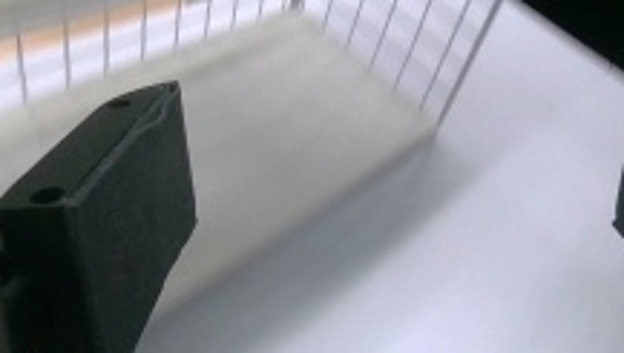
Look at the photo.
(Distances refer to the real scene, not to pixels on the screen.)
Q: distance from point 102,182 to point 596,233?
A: 40.1 cm.
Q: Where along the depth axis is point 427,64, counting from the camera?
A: 49.7 cm.
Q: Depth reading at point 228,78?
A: 42.0 cm.
